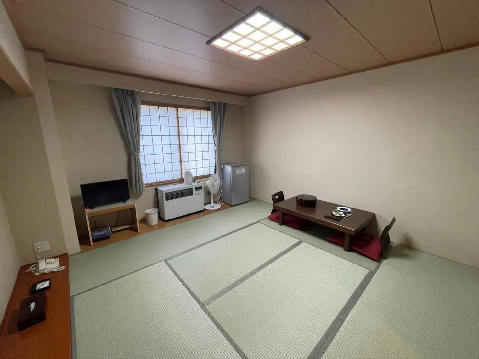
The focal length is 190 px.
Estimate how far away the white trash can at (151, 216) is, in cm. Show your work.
Edges: (151, 208), (151, 225)
Physical size across the view ≈ 31.4 cm
Size in the image = 225 - 208 = 17 px
Depth = focal length * physical size / size in the image = 190 * 31.4 / 17 = 350.9 cm
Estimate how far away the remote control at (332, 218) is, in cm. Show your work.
Edges: (324, 215), (341, 219)
Physical size across the view ≈ 25.6 cm
Size in the image = sqrt((341 - 324)^2 + (219 - 215)^2) = 17 px
Depth = focal length * physical size / size in the image = 190 * 25.6 / 17 = 286.1 cm
